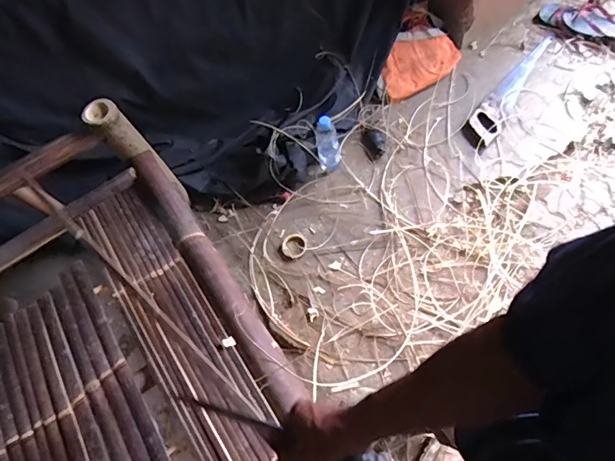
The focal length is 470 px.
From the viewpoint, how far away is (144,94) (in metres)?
1.450

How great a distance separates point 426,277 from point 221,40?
949 mm

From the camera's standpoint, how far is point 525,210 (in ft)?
4.606

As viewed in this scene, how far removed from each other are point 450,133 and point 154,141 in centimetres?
96.2

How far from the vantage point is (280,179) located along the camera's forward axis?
4.823ft

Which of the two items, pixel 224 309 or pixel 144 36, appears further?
pixel 144 36

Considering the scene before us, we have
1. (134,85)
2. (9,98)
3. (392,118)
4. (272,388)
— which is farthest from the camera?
(392,118)

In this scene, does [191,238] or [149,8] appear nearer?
[191,238]

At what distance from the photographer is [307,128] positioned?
60.61 inches

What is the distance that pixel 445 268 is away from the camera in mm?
1360

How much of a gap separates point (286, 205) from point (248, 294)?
0.302 metres

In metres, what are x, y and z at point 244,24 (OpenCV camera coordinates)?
(-0.192, -0.634, 1.463)

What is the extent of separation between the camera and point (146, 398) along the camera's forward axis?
40.34 inches

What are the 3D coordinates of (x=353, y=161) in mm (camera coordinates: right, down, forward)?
(151, -224, 1528)

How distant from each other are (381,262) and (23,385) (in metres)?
0.943

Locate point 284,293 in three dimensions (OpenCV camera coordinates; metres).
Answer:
(-0.066, 0.187, 1.413)

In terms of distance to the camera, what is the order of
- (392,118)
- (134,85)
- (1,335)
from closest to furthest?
(1,335) → (134,85) → (392,118)

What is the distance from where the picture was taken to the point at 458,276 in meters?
1.347

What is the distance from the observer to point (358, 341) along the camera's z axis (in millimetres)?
1327

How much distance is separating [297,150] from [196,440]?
34.59 inches

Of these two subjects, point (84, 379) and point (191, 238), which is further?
point (191, 238)

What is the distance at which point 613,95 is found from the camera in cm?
152.3

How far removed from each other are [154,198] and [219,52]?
0.562 metres
